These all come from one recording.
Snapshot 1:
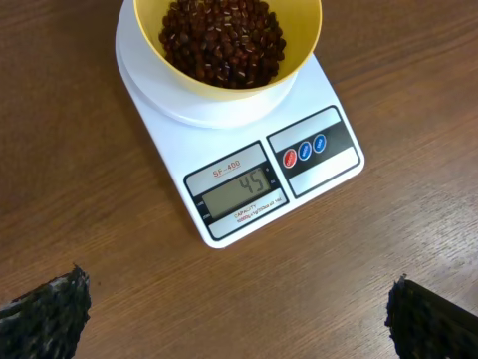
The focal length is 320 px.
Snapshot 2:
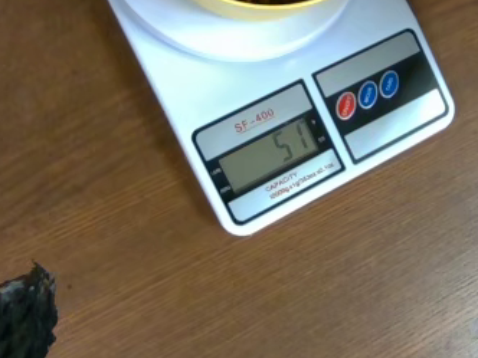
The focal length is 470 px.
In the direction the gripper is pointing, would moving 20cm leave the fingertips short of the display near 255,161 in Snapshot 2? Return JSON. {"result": false}
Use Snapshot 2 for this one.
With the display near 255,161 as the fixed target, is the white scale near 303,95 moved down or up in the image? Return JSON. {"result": "down"}
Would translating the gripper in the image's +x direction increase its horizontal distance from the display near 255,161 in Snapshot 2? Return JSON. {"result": true}
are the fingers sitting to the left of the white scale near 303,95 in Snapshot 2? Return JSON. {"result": true}
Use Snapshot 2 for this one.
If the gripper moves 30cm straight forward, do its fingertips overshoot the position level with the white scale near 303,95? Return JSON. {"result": true}
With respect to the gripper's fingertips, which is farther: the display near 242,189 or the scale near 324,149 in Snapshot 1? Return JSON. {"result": "scale"}
